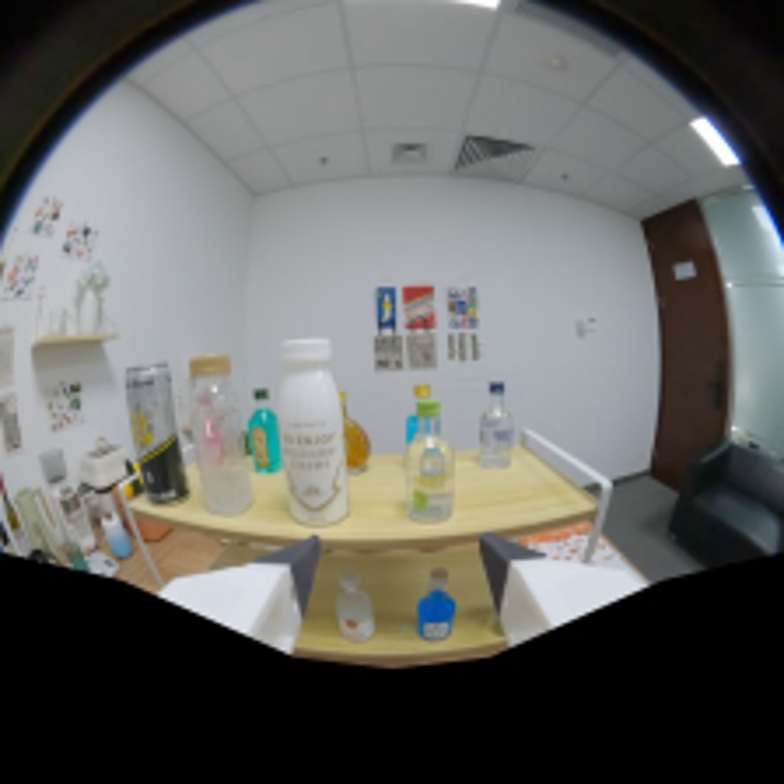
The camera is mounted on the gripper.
Input: Tell me the width of the large white bottle at pixel (313, 414) in the real world. Give it in inches. Digits only.
Output: 1.8
Input: whats closer to the camera the large white bottle at pixel (313, 414) or the blue bottle at pixel (264, 428)
Output: large white bottle
